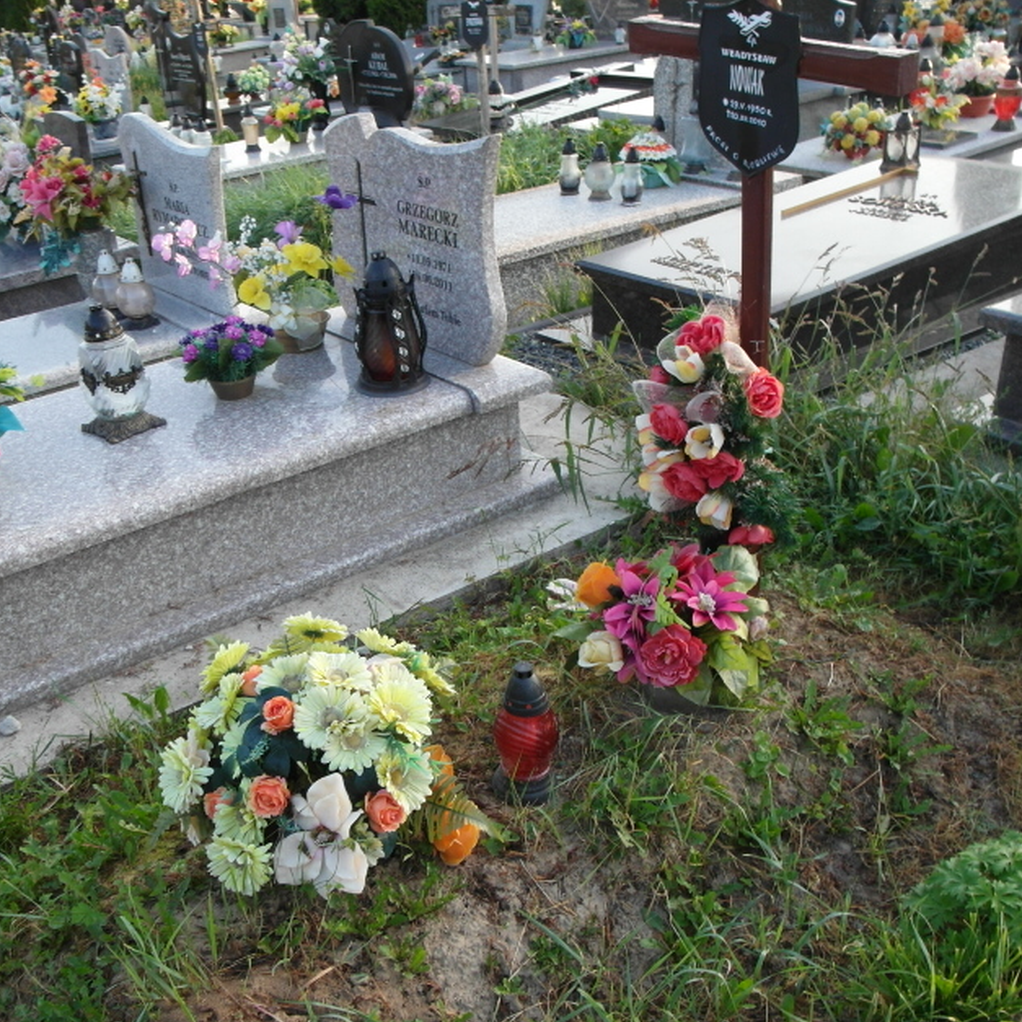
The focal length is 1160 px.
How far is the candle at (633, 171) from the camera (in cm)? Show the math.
Endpoints: (632, 147), (632, 202)
Real size ≈ 24.0 cm
Size in pixels = 202 - 147 = 55 px
Depth = focal length · real size / size in pixels = 1160 · 24.0 / 55 = 506.2 cm
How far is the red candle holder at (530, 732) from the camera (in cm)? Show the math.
Endpoints: (525, 662), (525, 803)
Real size ≈ 24.6 cm
Size in pixels = 803 - 662 = 141 px
Depth = focal length · real size / size in pixels = 1160 · 24.6 / 141 = 202.4 cm
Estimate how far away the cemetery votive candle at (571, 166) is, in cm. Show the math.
Endpoints: (571, 138), (566, 194)
Real size ≈ 25.2 cm
Size in pixels = √((571 - 566)² + (194 - 138)²) = 56 px
Depth = focal length · real size / size in pixels = 1160 · 25.2 / 56 = 522.0 cm
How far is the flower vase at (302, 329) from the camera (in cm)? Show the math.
Endpoints: (275, 331), (326, 331)
Real size ≈ 16.0 cm
Size in pixels = 326 - 275 = 51 px
Depth = focal length · real size / size in pixels = 1160 · 16.0 / 51 = 363.9 cm
